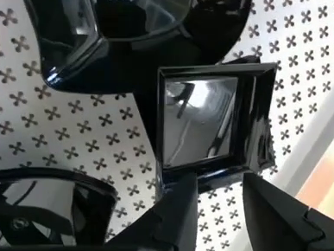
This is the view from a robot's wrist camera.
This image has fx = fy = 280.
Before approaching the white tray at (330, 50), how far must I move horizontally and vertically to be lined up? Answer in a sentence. I'd say 7.1 cm right and 4.6 cm up.
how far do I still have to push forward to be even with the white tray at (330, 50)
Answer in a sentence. The white tray at (330, 50) is 8.7 cm ahead.
